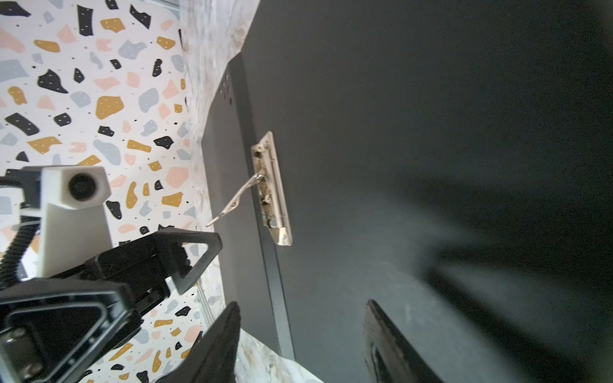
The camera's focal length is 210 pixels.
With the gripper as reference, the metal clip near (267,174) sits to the left.
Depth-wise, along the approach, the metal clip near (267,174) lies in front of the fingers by 13cm.
